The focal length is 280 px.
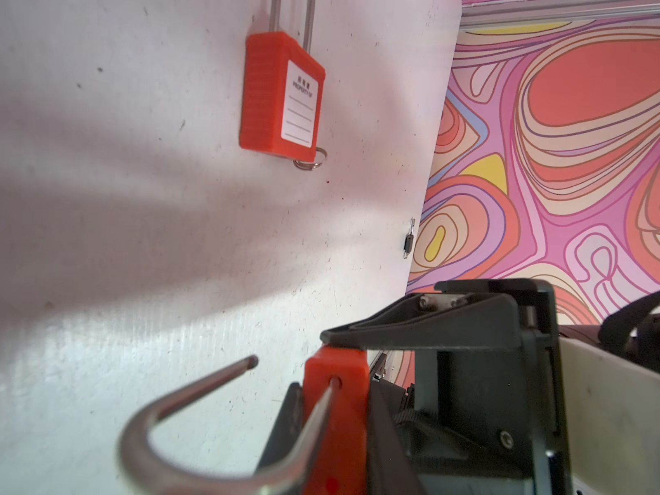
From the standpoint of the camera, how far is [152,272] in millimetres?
104

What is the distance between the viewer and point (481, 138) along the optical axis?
0.686 metres

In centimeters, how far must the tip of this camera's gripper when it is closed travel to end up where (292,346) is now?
13.0

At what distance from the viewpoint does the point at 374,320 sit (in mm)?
133

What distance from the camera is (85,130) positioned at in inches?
3.05

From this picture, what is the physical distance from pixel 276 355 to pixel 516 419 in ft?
0.472

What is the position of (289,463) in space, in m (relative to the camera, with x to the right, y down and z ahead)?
(-0.009, 0.045, 0.063)

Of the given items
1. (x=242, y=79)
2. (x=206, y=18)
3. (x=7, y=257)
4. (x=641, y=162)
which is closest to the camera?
(x=7, y=257)

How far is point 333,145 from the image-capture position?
21.0 centimetres

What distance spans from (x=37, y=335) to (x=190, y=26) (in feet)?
0.342

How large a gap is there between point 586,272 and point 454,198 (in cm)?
31.4

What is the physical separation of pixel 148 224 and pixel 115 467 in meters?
0.090

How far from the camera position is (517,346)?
113 mm

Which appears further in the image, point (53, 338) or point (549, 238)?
point (549, 238)

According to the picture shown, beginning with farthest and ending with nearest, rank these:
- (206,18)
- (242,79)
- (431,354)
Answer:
(431,354) > (242,79) > (206,18)

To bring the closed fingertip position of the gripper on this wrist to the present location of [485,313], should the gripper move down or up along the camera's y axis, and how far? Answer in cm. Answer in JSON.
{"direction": "up", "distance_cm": 2.5}

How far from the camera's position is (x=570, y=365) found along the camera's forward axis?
4.93 inches

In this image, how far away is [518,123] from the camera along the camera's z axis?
651 millimetres

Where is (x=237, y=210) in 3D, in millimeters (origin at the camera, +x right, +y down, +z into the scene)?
(-46, -17, 137)

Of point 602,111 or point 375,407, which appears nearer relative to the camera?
point 375,407

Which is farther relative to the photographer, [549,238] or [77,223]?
[549,238]

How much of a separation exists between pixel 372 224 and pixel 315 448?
0.291 meters

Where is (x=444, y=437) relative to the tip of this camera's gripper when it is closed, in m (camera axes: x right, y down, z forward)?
(0.056, 0.036, 0.041)

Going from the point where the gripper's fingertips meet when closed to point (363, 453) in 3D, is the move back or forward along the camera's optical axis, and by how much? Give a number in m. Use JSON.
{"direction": "back", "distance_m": 0.018}

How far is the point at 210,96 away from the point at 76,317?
0.283 ft

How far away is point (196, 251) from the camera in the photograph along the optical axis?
0.392ft

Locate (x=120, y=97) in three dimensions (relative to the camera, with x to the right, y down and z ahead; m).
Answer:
(-0.064, -0.043, 0.083)
